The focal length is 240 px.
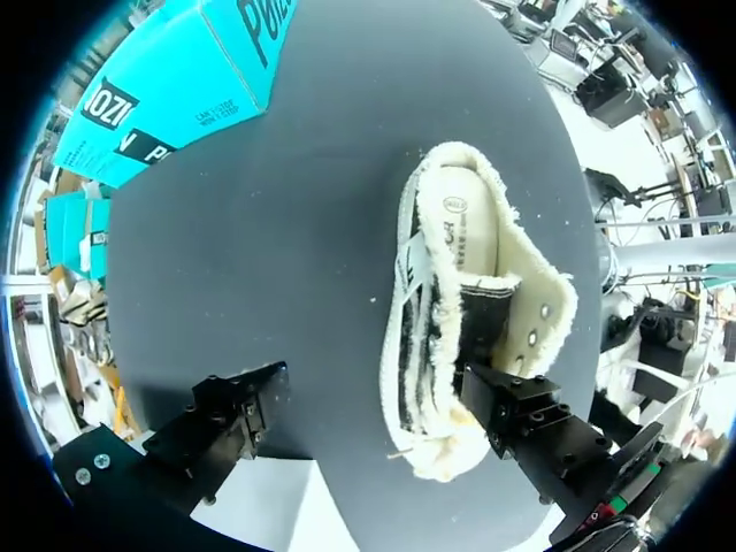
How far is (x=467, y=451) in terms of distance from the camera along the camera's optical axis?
136 millimetres

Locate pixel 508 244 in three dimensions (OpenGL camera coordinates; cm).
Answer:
(9.0, 2.6, -14.4)

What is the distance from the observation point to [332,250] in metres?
0.195

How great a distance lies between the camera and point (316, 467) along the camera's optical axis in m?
0.195

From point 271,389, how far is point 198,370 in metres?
0.190

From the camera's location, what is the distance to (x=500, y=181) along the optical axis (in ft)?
0.648

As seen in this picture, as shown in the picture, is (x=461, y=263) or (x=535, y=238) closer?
(x=461, y=263)

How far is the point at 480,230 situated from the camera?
0.165 meters

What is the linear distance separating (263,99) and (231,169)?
0.081 meters

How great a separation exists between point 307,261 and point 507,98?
30.0 centimetres

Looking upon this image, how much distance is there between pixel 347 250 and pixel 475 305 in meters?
0.111

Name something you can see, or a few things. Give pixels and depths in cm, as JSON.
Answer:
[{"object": "insole", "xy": [454, 224], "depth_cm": 16.8}, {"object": "shoe", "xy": [472, 312], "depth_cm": 12.9}]

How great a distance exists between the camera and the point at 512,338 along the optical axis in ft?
0.419

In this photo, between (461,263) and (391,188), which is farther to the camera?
(391,188)

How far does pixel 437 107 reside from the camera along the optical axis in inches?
7.68

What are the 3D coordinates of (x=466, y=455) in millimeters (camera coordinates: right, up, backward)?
(68, -129, -139)

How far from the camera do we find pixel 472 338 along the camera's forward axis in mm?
133
